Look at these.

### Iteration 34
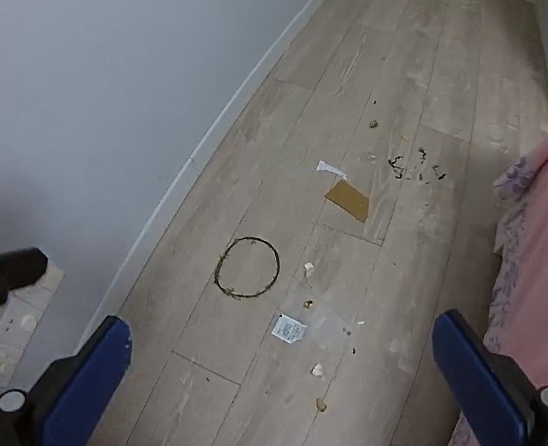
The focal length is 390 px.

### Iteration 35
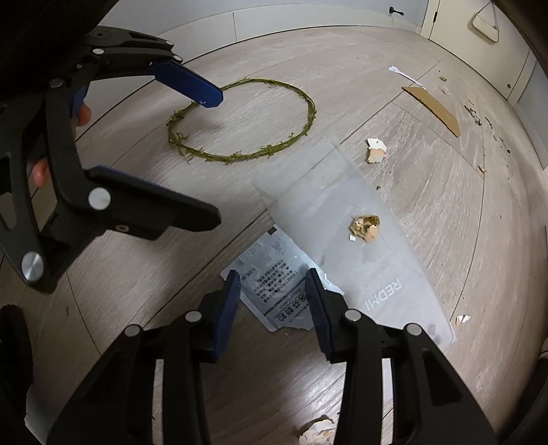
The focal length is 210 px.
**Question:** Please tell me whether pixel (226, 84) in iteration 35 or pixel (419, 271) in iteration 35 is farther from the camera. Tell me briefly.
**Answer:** Looks like pixel (226, 84) in iteration 35.

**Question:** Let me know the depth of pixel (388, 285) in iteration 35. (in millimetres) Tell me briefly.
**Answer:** 119 millimeters.

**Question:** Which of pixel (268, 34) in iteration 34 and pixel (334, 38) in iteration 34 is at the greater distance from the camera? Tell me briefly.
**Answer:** Pixel (334, 38) in iteration 34 is the more distant one.

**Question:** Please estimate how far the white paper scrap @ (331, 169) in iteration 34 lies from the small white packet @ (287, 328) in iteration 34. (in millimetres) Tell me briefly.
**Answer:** My estimate is 419 millimeters.

